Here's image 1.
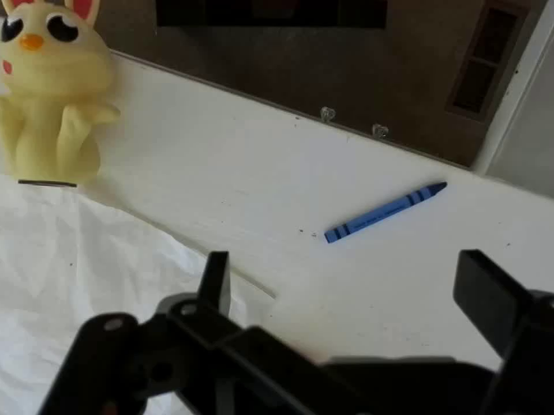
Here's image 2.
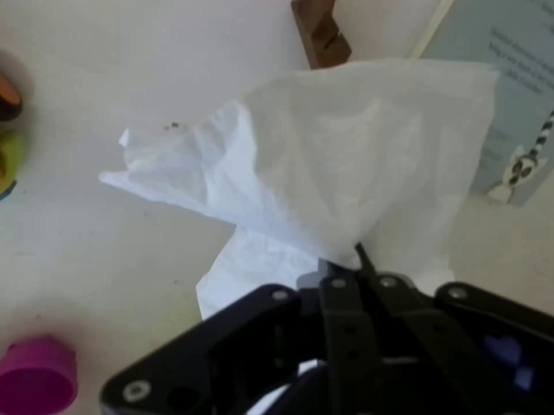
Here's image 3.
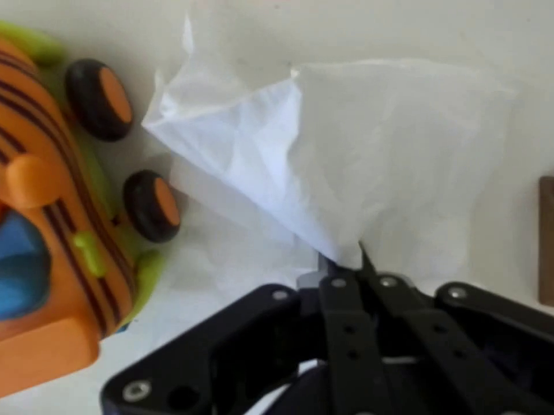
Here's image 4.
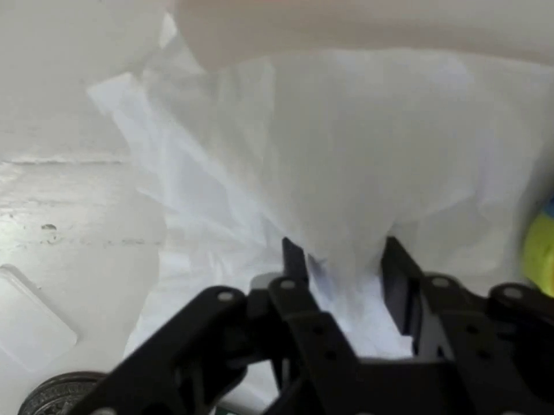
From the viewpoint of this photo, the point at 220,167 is 0.167 m away.
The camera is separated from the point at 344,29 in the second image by 0.249 m.
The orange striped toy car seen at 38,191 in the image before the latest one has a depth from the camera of 0.123 m.
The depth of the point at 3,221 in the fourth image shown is 0.187 m.
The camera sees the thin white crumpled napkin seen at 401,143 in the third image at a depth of 0.158 m.
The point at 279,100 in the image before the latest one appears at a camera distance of 0.137 m.
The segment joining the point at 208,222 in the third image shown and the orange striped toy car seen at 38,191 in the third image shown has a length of 0.073 m.
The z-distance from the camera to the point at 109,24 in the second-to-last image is 0.154 m.
